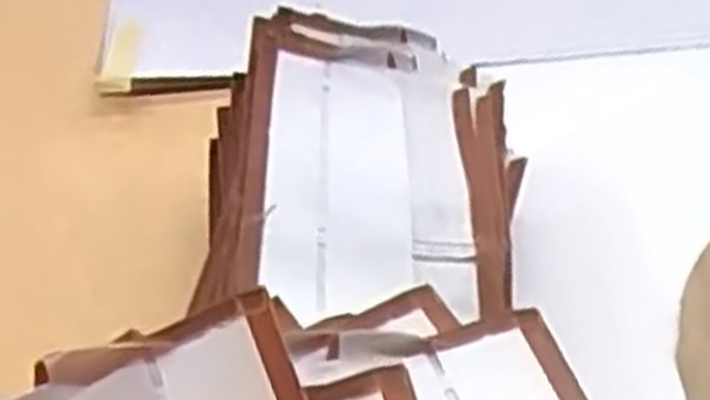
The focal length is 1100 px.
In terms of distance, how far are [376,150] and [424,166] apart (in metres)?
0.024

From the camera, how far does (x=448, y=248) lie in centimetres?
46.3

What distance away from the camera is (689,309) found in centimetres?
54.4

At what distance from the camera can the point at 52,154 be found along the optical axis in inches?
26.57

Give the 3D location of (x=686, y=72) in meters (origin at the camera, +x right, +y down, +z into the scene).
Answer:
(0.202, -0.077, 0.656)

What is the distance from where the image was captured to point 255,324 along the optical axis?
1.144 feet

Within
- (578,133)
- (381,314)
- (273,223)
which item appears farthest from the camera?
(578,133)

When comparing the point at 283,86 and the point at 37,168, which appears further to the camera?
the point at 37,168

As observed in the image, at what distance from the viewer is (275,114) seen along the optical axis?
50.4cm

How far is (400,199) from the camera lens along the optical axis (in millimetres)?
481

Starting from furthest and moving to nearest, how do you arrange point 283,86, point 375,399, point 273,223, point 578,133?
point 578,133, point 283,86, point 273,223, point 375,399

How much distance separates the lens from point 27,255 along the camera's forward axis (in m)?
0.677

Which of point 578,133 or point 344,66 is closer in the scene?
point 344,66

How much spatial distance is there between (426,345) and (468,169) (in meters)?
0.142

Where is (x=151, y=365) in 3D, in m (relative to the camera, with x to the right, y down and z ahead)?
(-0.063, 0.052, 0.346)

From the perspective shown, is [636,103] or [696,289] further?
[636,103]

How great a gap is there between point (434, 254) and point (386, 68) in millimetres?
123

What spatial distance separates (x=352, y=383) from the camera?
13.72 inches

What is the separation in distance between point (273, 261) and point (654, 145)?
10.55 inches

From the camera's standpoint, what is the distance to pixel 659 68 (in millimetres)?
666

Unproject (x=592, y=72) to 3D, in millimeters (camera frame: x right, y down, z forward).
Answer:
(147, -79, 672)

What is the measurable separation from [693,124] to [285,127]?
0.850 feet
